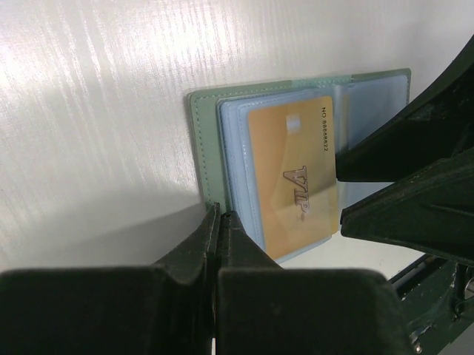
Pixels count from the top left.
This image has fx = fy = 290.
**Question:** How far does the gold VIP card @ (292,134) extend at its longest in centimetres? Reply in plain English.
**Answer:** About 8.5 cm.

